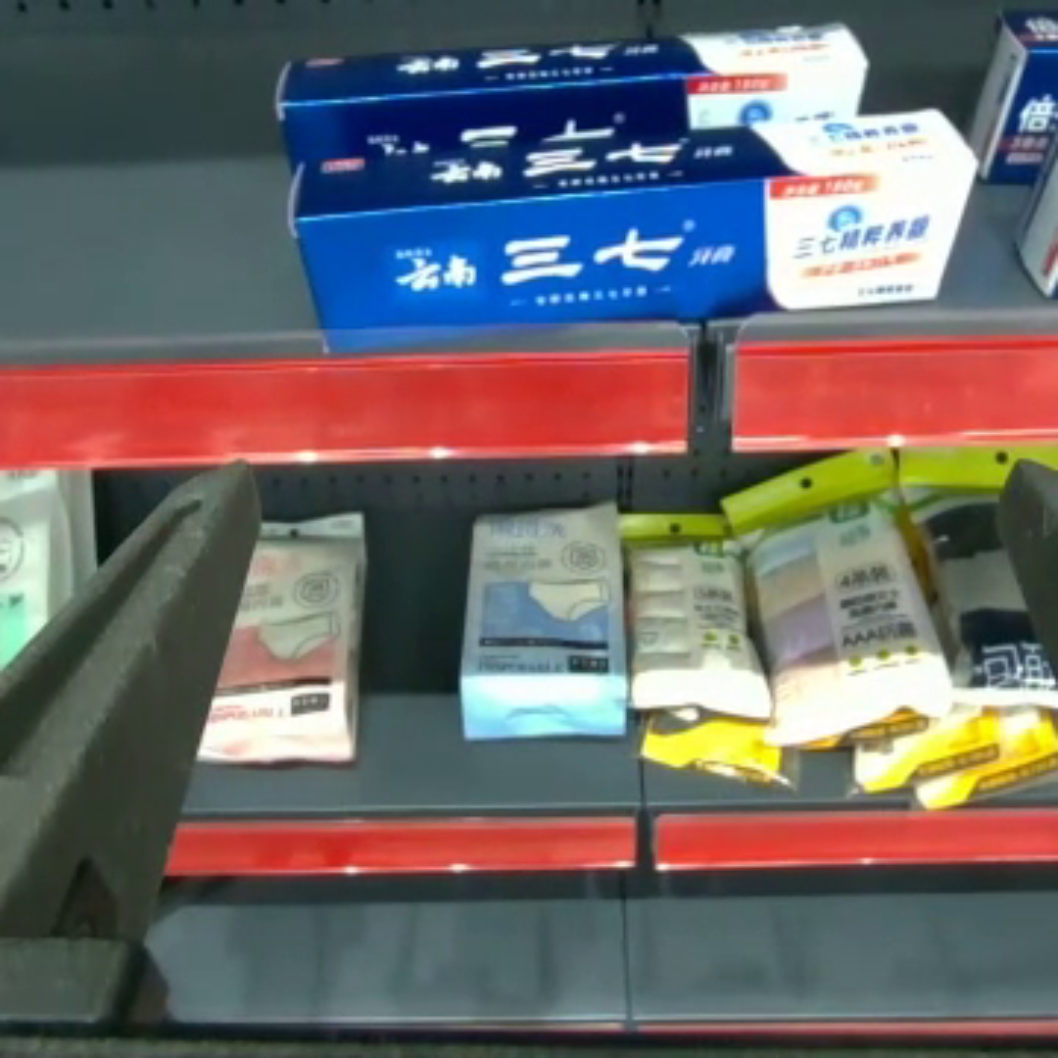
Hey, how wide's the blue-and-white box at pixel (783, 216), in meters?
approx. 0.056 m

